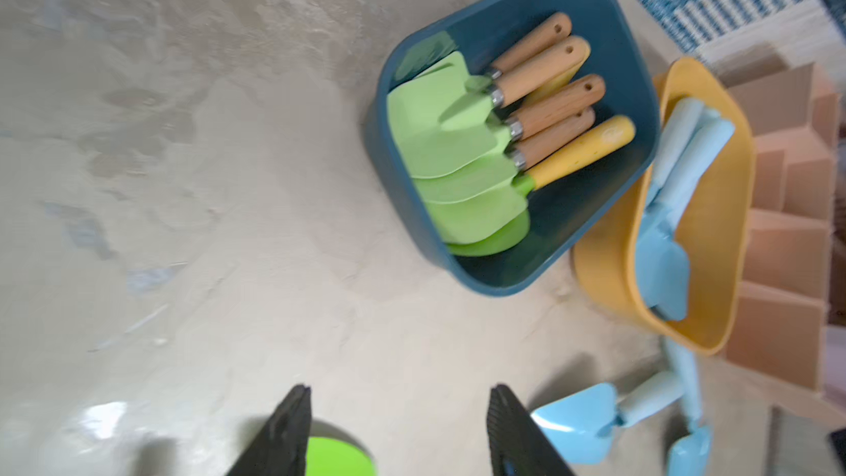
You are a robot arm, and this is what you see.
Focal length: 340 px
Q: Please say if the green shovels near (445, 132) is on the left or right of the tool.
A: right
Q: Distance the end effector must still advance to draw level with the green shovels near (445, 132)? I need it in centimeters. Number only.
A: 19.6
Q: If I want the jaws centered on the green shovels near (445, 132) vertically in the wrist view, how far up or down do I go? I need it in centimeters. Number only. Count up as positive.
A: 1.7
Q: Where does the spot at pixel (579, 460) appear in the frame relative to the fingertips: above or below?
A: below
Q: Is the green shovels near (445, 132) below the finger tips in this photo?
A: no
